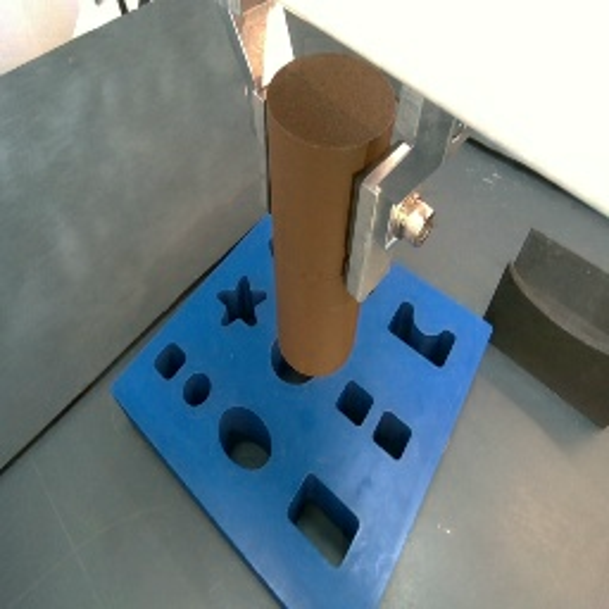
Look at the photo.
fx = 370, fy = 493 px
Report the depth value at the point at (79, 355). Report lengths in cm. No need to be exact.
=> 35 centimetres.
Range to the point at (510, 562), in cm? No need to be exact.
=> 27 centimetres.
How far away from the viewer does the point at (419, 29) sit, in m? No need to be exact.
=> 0.07 metres.
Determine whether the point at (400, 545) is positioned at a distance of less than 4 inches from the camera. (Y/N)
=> N.
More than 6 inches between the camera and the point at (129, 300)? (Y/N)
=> Y.
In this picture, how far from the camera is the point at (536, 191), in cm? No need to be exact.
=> 48 centimetres.
